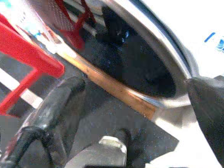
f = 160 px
So how far is the red stool at (24,54) from the spot at (123,106)?
1: 736 mm
2: 397 mm
3: 1364 mm
4: 2528 mm
2
So how far is the spot at (203,13) from the spot at (187,67)?
1: 146 mm
2: 92 mm
2
So how far is the spot at (185,66) from the spot at (208,143)?
1: 96 mm
2: 58 mm
3: 160 mm
3
So how far is the spot at (113,2) from the spot at (172,15)?
1: 128 mm
2: 248 mm
3: 66 mm
4: 34 mm
3
The spot at (208,143) or the red stool at (24,54): which one is nearer the camera?
1: the spot at (208,143)
2: the red stool at (24,54)
1
